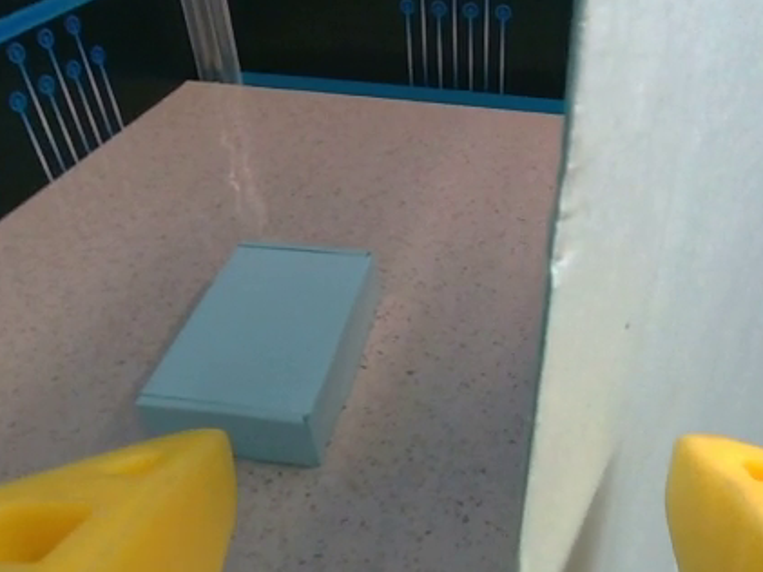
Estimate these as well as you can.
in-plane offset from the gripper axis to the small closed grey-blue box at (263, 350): Left by 4 in, then down by 8 in.
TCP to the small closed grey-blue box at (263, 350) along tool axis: 11 in.
